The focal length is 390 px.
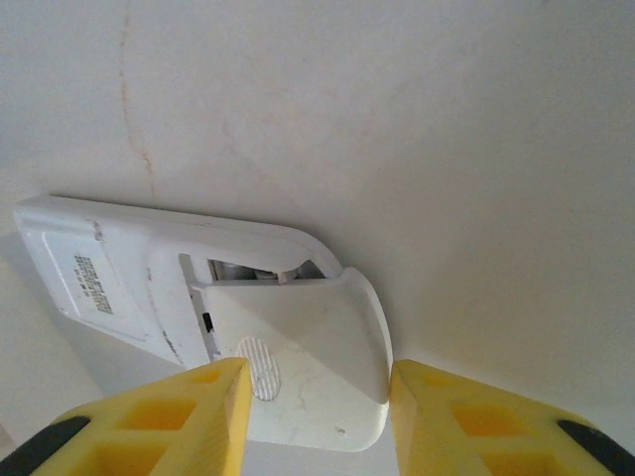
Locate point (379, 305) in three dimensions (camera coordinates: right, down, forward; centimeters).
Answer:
(1.5, 1.6, 9.2)

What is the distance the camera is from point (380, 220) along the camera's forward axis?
88mm

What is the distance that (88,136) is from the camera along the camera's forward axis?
0.131 metres

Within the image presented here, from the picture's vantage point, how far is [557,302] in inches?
2.99

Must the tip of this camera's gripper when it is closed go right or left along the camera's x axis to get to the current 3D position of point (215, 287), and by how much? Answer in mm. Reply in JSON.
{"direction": "left", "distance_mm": 27}

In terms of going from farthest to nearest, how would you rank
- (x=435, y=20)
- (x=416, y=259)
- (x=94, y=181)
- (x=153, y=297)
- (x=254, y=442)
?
(x=254, y=442) → (x=94, y=181) → (x=153, y=297) → (x=416, y=259) → (x=435, y=20)

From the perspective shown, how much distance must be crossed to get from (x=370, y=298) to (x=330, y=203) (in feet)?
0.079

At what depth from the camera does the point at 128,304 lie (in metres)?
0.132

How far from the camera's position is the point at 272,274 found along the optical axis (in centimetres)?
9.3

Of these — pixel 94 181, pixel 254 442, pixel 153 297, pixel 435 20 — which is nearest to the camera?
pixel 435 20

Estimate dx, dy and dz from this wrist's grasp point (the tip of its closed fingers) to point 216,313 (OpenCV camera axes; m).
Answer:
(-0.027, -0.014, 0.008)

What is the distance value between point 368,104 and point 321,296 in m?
0.042

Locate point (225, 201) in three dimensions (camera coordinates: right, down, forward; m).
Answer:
(-0.025, -0.010, 0.111)

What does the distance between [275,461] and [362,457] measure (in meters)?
0.050

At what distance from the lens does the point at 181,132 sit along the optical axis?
108mm

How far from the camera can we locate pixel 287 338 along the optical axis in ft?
0.311

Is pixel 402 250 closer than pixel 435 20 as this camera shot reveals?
No

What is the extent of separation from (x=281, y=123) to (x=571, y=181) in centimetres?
6.0

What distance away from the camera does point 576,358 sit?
7.8cm

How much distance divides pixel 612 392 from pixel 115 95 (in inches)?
5.72

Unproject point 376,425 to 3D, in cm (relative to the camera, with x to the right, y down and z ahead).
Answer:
(1.5, 4.7, 9.7)

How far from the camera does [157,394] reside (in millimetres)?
72

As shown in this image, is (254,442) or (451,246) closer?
(451,246)

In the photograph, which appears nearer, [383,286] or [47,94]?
[383,286]

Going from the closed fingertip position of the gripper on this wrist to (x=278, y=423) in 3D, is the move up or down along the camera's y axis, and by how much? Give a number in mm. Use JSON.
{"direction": "down", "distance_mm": 19}

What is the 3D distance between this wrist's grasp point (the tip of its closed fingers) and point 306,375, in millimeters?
5

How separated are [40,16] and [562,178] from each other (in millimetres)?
147
